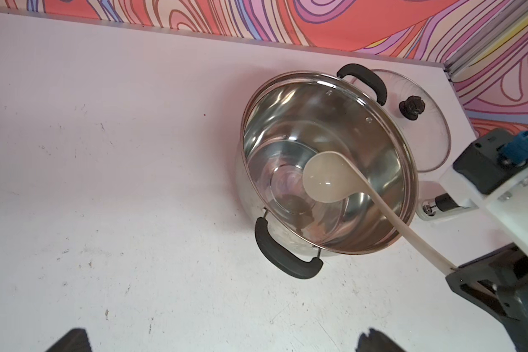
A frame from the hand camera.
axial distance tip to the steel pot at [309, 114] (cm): 41
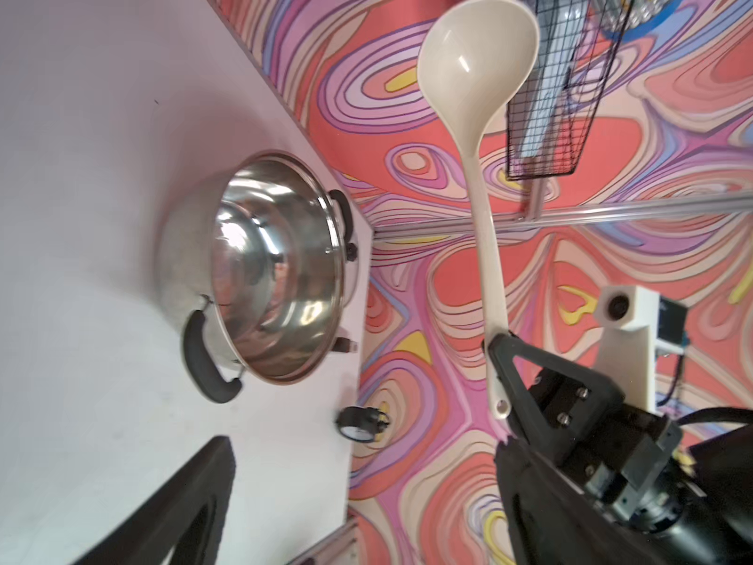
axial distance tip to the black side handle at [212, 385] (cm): 14
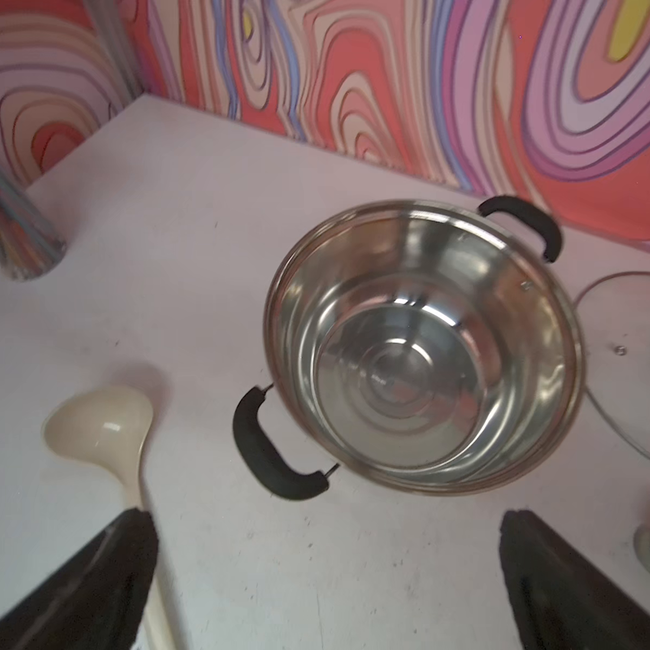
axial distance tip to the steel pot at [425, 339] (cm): 31
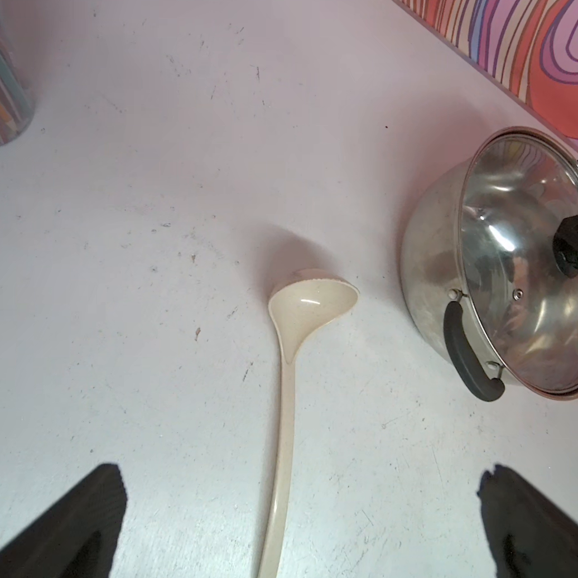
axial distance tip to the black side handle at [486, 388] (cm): 17
